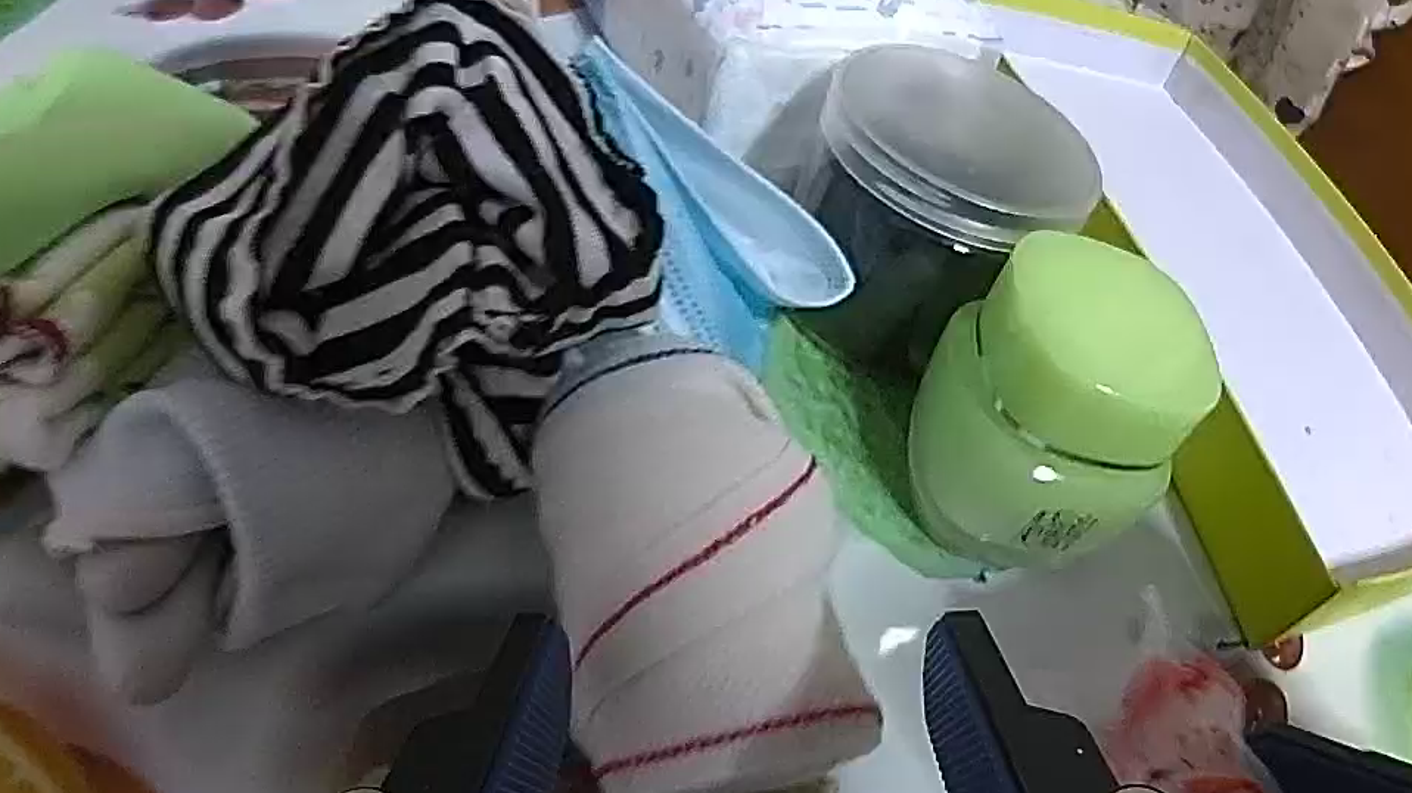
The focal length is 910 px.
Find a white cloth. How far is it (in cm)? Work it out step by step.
Location: (683, 513)
Edge pixels: (556, 593), (837, 537)
Span in the image = √((837 - 556)² + (593 - 537)²) = 287 px
Real span ≈ 4.5 cm
Depth = focal length · real span / span in the image = 910 · 4.5 / 287 = 14.3 cm
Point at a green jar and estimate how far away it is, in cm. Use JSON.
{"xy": [1059, 400], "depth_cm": 15.9}
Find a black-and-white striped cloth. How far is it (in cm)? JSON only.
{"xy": [437, 220], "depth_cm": 13.8}
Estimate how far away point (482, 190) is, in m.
0.140
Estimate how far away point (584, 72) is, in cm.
16.3
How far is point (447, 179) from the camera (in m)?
0.141
